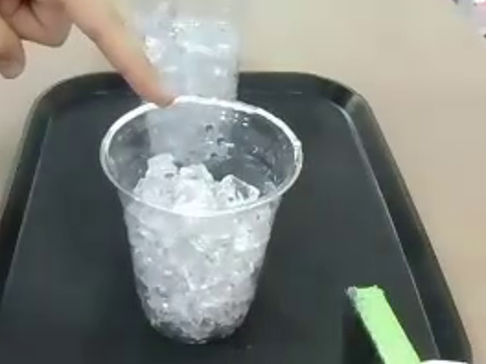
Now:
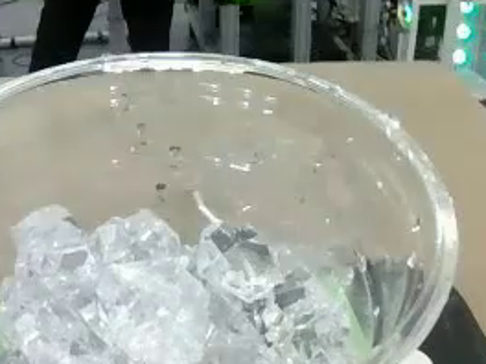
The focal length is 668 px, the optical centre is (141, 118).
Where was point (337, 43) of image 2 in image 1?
out of view
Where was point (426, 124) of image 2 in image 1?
out of view
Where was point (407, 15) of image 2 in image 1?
out of view
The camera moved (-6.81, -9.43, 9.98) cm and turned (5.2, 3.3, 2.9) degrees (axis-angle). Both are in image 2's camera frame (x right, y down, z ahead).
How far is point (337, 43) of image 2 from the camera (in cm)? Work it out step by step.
Same point in image 1: out of view, so can't triangulate
Depth by eye ≈ 257.4 cm
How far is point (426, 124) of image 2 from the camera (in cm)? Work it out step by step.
Same point in image 1: out of view, so can't triangulate
Depth by eye ≈ 64.6 cm
